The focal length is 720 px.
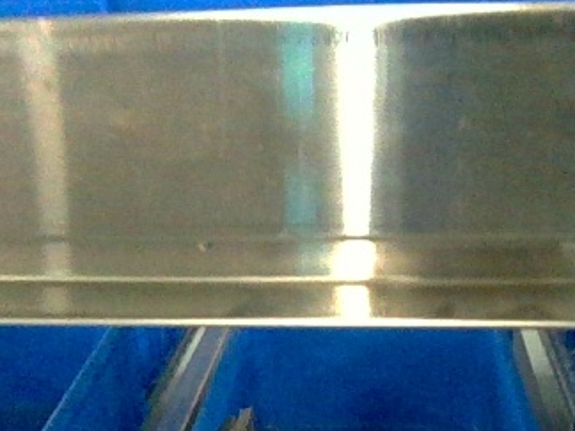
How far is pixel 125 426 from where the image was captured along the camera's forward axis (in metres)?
0.84

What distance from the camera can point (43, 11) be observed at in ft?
0.82

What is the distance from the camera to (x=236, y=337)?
805mm

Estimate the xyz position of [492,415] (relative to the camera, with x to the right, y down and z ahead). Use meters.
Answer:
(0.231, 0.226, 0.775)

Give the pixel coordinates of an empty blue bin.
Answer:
(370, 405)

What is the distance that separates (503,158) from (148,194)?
0.357 feet

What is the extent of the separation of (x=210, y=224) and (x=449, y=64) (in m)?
0.09

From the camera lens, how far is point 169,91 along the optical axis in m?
0.21

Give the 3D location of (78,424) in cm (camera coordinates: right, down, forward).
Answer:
(-21.6, 21.8, 74.5)

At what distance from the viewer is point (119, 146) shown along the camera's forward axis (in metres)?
0.22

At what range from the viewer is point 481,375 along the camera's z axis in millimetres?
802

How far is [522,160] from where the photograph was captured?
20.5 centimetres

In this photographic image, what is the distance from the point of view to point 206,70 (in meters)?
0.21

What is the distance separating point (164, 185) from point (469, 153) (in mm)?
93
